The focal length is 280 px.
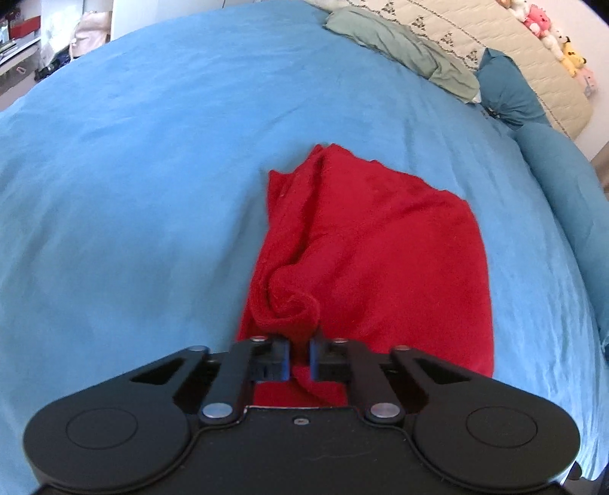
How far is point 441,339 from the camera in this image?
7.03 inches

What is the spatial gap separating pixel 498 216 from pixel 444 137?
210mm

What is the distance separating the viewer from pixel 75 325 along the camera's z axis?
132 mm

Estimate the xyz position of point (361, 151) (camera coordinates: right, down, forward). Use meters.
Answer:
(0.076, -0.146, 0.331)

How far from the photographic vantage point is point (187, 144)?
23.7 centimetres

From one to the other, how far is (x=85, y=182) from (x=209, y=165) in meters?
0.114

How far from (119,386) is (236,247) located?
14.9 cm

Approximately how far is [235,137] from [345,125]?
17.1 centimetres

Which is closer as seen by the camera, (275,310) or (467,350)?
(275,310)

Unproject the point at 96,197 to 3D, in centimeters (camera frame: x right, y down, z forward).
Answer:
(-16.2, -5.5, 17.7)

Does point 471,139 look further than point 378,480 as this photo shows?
Yes

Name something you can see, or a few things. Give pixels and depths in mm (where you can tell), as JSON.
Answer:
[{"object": "red garment", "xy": [365, 243], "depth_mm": 195}, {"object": "cream quilt", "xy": [495, 41]}, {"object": "grey-green cloth", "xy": [403, 50], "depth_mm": 744}, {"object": "blue bedspread", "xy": [133, 190], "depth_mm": 193}]

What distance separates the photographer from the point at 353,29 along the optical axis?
2.384ft

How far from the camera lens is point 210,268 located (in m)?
0.187

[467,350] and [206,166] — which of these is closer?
[467,350]

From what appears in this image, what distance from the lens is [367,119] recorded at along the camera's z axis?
393 mm

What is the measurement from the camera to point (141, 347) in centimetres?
14.4

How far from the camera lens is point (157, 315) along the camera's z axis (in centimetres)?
15.7
